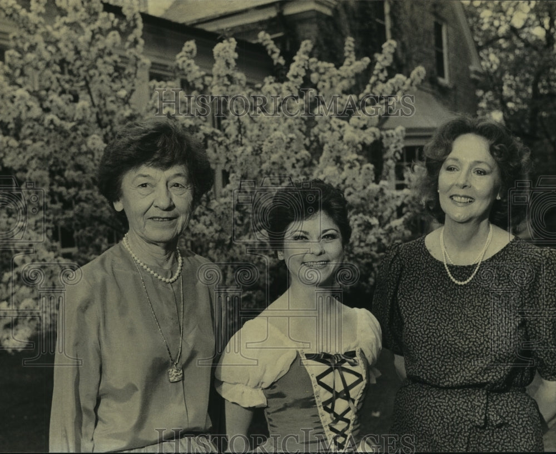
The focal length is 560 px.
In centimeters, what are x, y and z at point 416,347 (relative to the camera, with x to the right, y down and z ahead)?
(55, 48, 223)

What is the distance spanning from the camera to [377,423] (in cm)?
383

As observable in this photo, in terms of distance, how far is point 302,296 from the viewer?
2.19m

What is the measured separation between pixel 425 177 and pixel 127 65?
1811mm

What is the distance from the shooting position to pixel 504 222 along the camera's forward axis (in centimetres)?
240

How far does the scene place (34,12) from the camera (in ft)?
9.57

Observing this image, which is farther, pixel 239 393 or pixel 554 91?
pixel 554 91

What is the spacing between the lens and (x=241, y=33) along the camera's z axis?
10.5 ft

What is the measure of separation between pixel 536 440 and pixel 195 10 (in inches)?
104

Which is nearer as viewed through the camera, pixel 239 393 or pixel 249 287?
pixel 239 393

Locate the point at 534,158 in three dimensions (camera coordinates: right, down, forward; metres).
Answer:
(1.55, -0.41, 3.35)

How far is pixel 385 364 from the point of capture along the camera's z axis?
2.55 m

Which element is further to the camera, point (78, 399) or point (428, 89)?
point (428, 89)

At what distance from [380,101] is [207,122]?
44.3 inches

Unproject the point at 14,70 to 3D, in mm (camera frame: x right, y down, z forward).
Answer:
(-1405, -832, 2965)

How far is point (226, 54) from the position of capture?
3182mm

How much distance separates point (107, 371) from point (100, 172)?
29.0 inches

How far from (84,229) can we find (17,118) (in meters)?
0.70

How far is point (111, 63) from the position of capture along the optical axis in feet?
10.4

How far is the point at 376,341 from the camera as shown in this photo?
2.28 metres

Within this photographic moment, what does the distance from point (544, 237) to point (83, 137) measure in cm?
267
